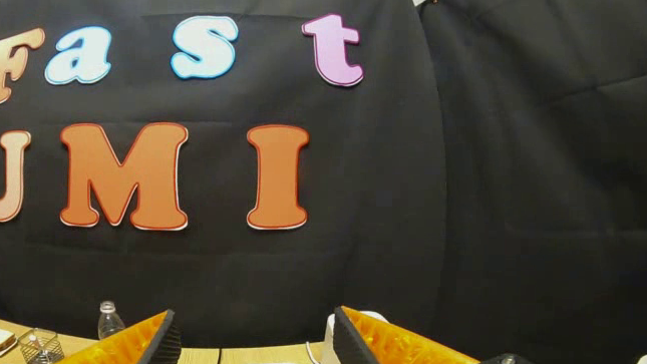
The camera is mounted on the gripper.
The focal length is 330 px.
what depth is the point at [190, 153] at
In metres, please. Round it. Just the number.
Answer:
0.79
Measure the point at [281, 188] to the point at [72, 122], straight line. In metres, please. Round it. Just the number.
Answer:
0.64
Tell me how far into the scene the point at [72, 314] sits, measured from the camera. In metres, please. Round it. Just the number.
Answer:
0.66
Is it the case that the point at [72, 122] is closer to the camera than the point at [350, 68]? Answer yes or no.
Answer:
yes
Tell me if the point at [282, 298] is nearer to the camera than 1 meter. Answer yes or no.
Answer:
yes
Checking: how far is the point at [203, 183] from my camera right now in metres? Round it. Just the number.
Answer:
0.80
